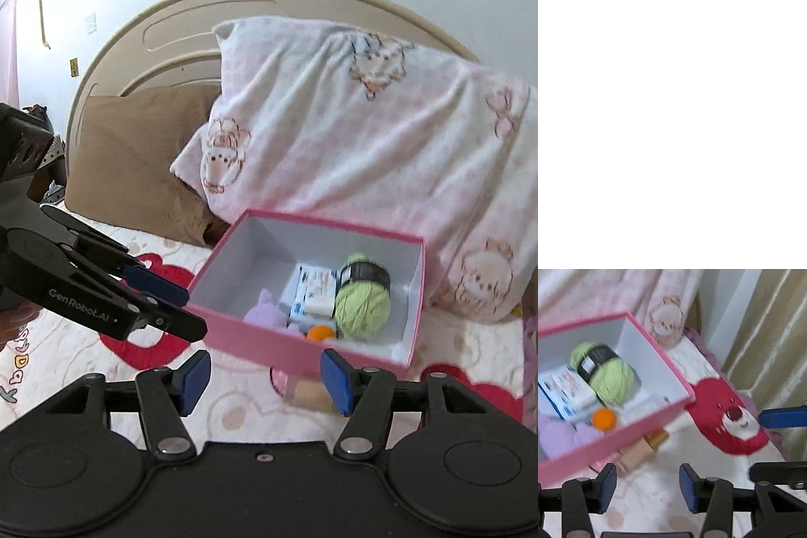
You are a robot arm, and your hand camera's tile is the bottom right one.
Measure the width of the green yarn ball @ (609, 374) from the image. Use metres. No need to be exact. Somewhere near 0.07 metres.
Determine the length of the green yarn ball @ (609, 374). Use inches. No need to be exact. That's around 5 inches.
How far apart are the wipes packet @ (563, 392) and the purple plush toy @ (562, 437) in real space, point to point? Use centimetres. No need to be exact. roughly 9 centimetres
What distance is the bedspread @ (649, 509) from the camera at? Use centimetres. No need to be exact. Close to 34 centimetres.
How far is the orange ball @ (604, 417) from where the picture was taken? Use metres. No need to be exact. Roughly 0.37 metres from the viewpoint.
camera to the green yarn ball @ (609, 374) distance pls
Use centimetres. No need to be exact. Estimated at 37 centimetres.
